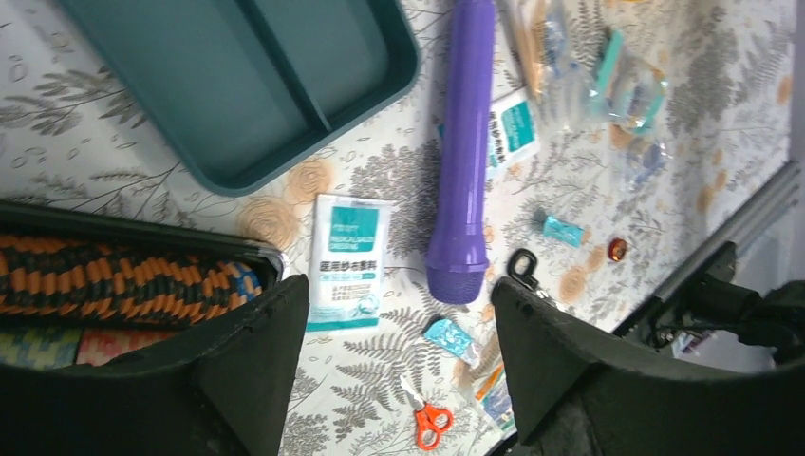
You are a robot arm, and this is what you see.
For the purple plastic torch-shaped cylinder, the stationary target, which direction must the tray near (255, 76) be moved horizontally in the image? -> right
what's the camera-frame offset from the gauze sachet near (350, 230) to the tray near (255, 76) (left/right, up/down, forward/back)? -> 0.049 metres to the left, 0.090 metres up, 0.051 metres back
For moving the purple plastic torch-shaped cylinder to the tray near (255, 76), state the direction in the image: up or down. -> up
